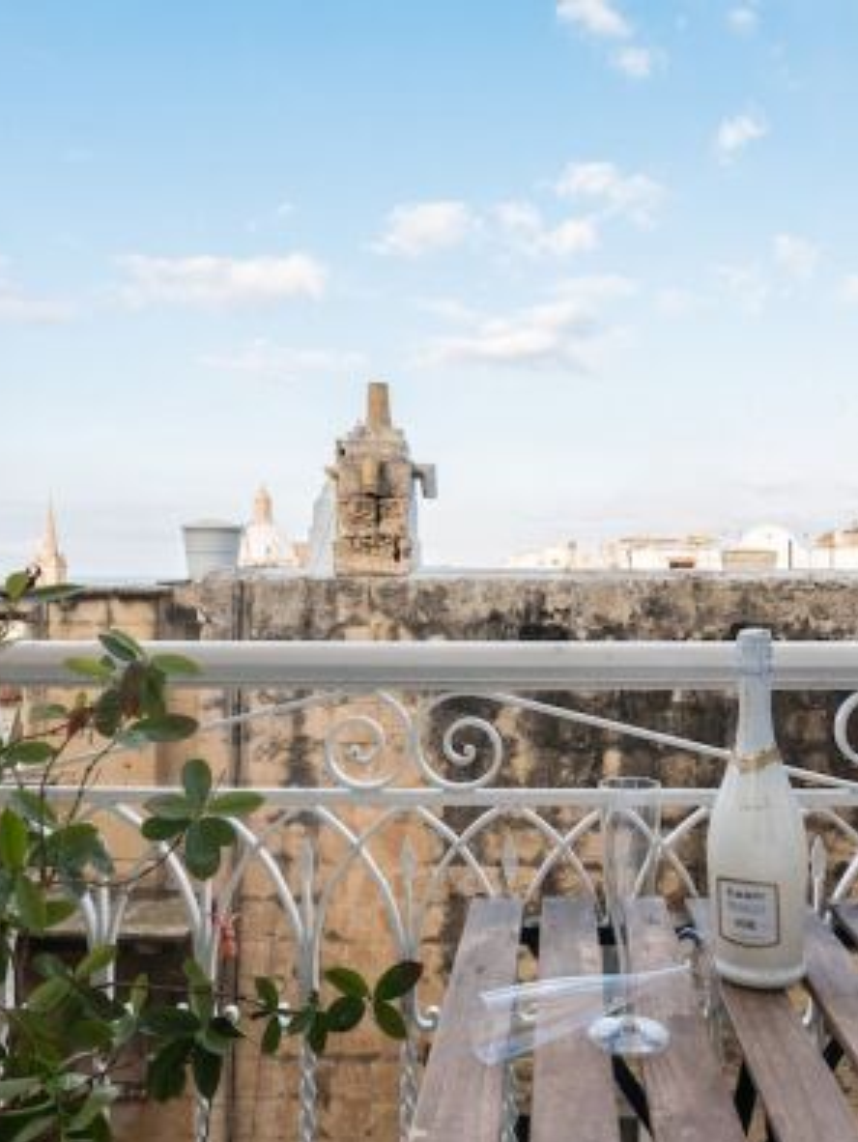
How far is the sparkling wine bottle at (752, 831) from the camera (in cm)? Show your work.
Edges: (759, 628), (757, 990)
Real span ≈ 37.4 cm
Apparent span = √((759 - 757)² + (990 - 628)²) = 362 px
Focal length ≈ 870 px
Distance from the camera = focal length · real span / apparent span = 870 · 37.4 / 362 = 89.9 cm
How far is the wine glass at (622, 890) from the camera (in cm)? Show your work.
Edges: (630, 776), (630, 1054)
Real span ≈ 27.1 cm
Apparent span = 1054 - 776 = 278 px
Distance from the camera = focal length · real span / apparent span = 870 · 27.1 / 278 = 84.8 cm
